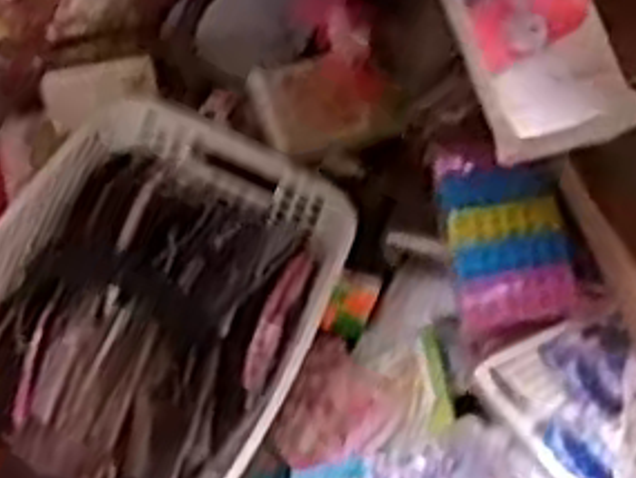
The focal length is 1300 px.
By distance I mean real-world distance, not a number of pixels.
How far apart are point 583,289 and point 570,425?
9.5 cm

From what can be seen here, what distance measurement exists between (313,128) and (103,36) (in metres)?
0.180

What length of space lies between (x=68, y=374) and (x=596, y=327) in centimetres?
33.6

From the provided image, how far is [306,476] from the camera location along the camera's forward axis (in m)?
0.794

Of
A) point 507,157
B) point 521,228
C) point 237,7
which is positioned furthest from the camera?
point 237,7

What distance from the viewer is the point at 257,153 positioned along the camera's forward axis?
882 millimetres

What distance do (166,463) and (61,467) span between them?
75 mm

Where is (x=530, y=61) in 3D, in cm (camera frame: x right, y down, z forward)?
(11.5, -9.6, 69.2)

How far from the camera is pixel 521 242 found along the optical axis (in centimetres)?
80.5

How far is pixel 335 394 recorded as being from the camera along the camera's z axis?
832 mm

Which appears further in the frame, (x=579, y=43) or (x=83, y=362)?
(x=83, y=362)

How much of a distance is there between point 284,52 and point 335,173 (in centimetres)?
12.0

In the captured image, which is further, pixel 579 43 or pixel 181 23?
pixel 181 23

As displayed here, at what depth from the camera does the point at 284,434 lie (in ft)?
2.815

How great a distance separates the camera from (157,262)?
2.819 ft

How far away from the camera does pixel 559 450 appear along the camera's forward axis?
29.05 inches

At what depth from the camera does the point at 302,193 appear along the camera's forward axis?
0.878 metres

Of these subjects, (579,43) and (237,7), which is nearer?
(579,43)

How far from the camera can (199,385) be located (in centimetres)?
82.9

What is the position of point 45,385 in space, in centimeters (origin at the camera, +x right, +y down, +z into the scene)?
(-17.3, 9.2, 85.0)

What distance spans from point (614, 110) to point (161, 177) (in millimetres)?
346

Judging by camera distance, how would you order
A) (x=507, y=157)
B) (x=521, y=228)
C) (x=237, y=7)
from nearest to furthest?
(x=507, y=157), (x=521, y=228), (x=237, y=7)

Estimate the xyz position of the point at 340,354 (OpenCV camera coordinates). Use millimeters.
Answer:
(16, 79, 903)
